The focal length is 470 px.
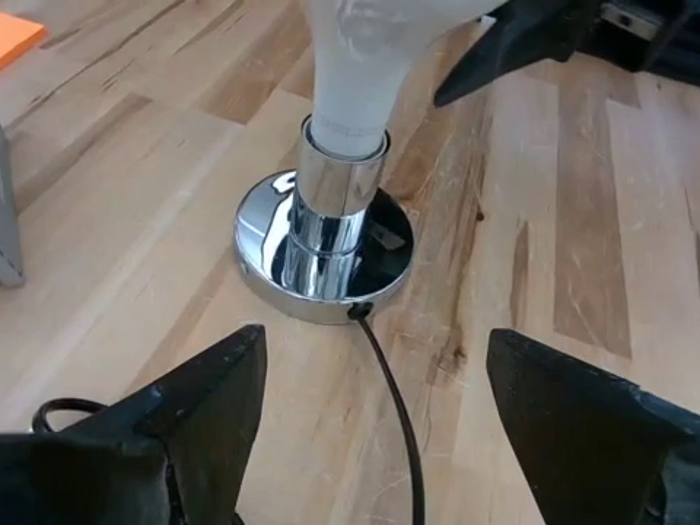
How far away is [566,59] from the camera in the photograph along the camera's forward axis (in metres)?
0.258

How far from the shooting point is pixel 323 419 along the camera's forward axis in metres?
0.202

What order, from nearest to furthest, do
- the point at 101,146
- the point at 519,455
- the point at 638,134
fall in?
the point at 519,455 < the point at 101,146 < the point at 638,134

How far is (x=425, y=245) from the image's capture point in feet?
0.917

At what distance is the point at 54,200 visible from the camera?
250 mm

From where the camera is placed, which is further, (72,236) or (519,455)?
(72,236)

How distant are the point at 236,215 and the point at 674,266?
272 millimetres

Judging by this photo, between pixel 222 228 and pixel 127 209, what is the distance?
0.177 ft

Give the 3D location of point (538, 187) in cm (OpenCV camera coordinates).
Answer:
(12.9, -5.2, 33.3)

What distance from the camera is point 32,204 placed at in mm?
245

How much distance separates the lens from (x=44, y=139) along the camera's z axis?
0.913 feet

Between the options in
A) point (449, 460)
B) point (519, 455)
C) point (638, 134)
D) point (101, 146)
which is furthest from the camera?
point (638, 134)

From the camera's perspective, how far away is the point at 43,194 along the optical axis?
0.824ft

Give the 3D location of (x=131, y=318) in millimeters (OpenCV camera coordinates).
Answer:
(-102, 26, 215)

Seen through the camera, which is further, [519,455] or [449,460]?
[449,460]

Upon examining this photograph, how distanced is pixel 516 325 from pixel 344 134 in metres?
0.140

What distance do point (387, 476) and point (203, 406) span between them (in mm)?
145

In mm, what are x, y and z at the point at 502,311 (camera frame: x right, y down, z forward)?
(82, 26, 260)

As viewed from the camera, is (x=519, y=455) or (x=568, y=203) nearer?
(x=519, y=455)

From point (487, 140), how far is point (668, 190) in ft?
0.449

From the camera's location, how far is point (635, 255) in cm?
30.6

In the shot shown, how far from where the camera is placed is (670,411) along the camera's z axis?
6.9 centimetres

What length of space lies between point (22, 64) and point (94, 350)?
0.808 feet
